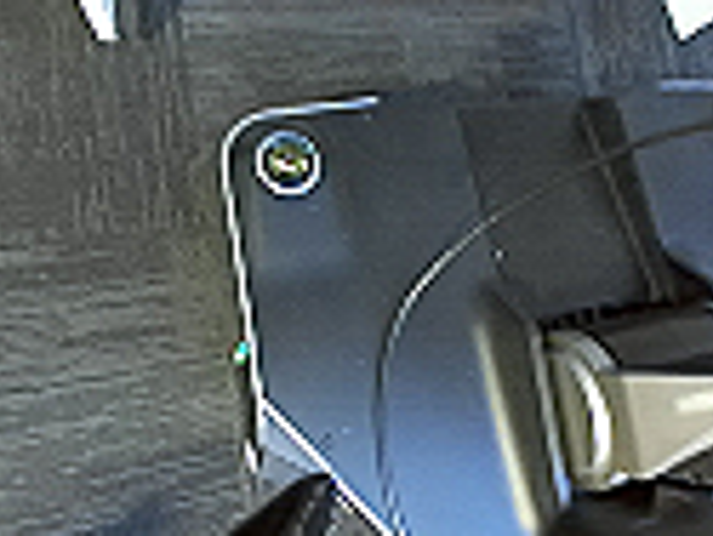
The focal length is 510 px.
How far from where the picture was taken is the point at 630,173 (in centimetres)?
52.9

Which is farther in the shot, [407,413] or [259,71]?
[259,71]

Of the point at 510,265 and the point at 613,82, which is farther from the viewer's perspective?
the point at 613,82

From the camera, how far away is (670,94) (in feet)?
1.828

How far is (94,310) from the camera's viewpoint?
0.646 metres

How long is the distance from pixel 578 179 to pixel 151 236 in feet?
1.702

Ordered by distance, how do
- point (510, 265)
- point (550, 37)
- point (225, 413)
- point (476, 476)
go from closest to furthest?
point (476, 476) < point (510, 265) < point (225, 413) < point (550, 37)

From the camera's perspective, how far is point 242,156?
0.433 metres

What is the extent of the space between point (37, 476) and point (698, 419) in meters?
0.683

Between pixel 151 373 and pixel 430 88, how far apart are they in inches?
22.06

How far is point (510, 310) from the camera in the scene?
431 mm

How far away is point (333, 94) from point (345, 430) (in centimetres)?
51.0

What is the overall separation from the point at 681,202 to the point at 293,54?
53.5 centimetres

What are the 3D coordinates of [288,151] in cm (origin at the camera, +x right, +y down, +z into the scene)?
(-5.6, -9.7, 43.5)

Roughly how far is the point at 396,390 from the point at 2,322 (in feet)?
1.614

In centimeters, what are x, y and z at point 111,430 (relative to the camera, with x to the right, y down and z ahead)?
(-29.6, 19.8, 64.0)

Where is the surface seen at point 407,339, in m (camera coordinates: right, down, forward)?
(0.044, 0.060, 0.425)

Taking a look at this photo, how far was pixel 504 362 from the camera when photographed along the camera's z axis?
42.0cm

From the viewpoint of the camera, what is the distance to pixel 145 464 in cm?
64.3

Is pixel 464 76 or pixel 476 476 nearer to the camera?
pixel 476 476

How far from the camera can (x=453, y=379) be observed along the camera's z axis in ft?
1.386

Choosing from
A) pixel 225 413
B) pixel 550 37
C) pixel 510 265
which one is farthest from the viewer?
pixel 550 37

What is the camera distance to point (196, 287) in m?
0.674
